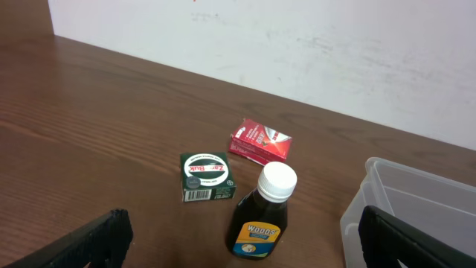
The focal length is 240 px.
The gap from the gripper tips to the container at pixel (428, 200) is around 12.8 in.
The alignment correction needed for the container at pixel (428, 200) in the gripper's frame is 9.5 in to the right and 5.4 in down.
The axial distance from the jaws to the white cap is 3.5 in.
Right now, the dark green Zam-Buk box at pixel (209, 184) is 7.7 in from the gripper tips.
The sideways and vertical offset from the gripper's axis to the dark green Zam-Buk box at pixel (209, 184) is 1.4 in to the left and 4.2 in down.
